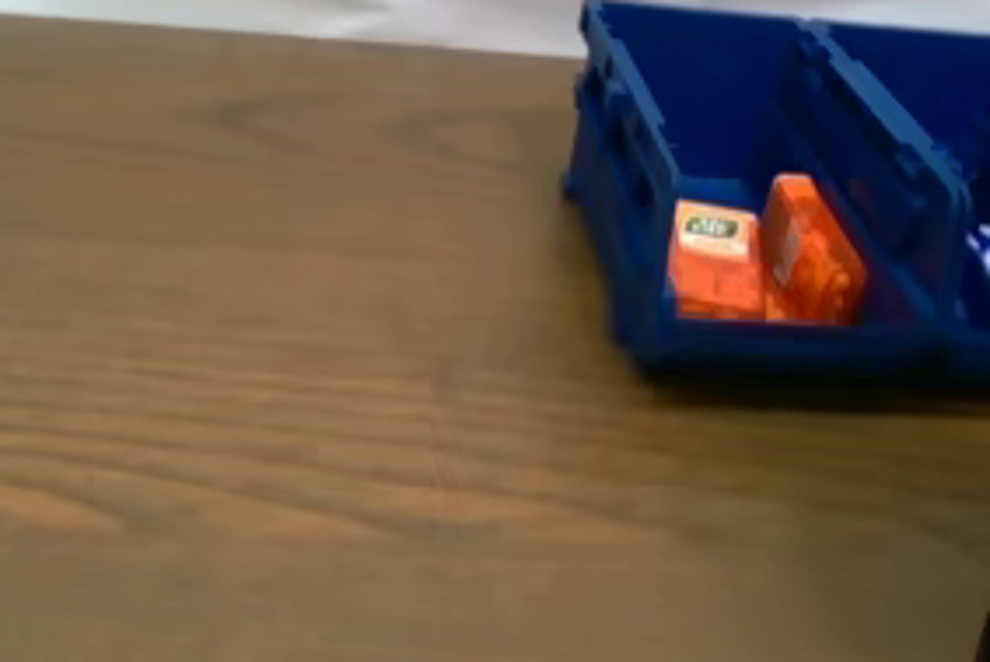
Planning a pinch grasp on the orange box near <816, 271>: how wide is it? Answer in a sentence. The true width of the orange box near <816, 271> is 0.030 meters.
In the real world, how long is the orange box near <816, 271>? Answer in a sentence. The longest visible dimension of the orange box near <816, 271> is 0.048 meters.
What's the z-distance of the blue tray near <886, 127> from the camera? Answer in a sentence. The camera depth at the blue tray near <886, 127> is 0.399 meters.
